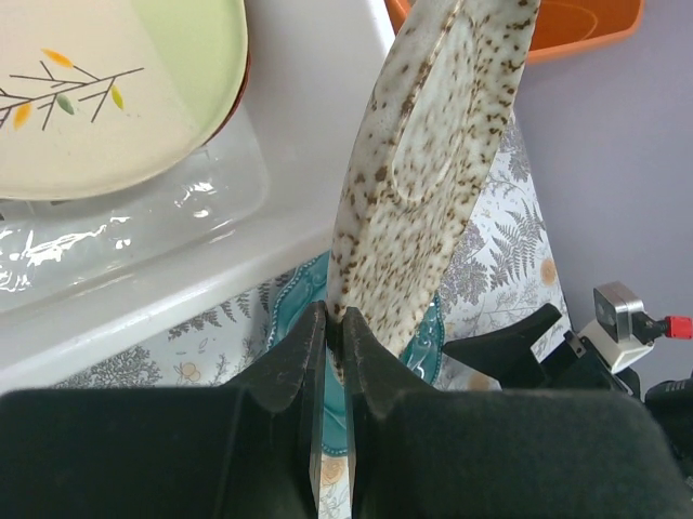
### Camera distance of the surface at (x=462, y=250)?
0.510 m

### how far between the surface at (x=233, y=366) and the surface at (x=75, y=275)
0.136 m

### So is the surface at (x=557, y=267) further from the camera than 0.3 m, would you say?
Yes

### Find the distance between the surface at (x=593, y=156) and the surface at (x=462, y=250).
0.241 m

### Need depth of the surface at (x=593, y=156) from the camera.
0.567 m

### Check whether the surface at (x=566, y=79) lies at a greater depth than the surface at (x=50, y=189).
Yes

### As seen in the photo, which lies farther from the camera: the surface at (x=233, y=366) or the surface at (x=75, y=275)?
The surface at (x=233, y=366)

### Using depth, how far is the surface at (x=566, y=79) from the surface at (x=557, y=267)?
0.283 m

